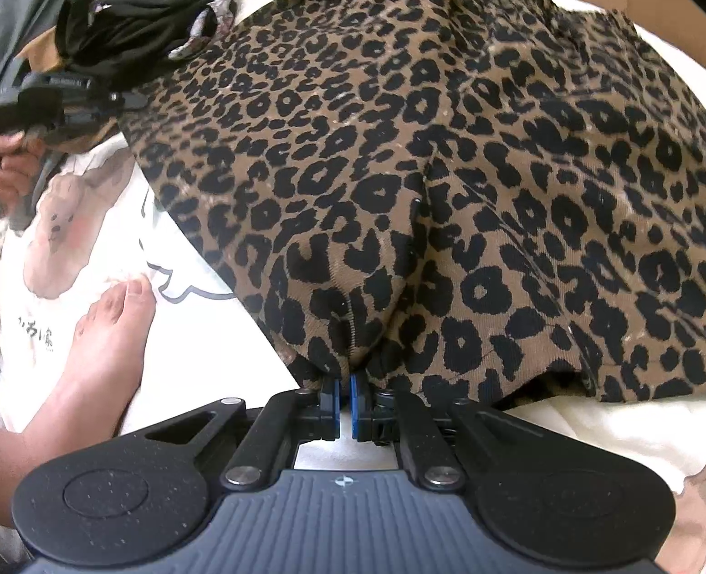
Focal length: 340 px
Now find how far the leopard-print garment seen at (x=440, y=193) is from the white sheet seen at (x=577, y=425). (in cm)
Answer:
about 13.3 centimetres
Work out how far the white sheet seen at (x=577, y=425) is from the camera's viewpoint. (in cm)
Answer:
about 12.0 centimetres
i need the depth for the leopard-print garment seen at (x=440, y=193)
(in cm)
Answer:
about 16.4 centimetres
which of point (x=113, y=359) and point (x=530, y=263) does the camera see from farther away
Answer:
point (x=113, y=359)
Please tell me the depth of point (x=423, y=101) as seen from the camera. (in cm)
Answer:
about 18.7 centimetres
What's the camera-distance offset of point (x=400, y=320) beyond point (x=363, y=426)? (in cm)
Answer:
about 6.2 centimetres
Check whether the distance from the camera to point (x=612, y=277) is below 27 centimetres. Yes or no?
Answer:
yes
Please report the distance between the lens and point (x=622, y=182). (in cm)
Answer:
about 14.0 centimetres
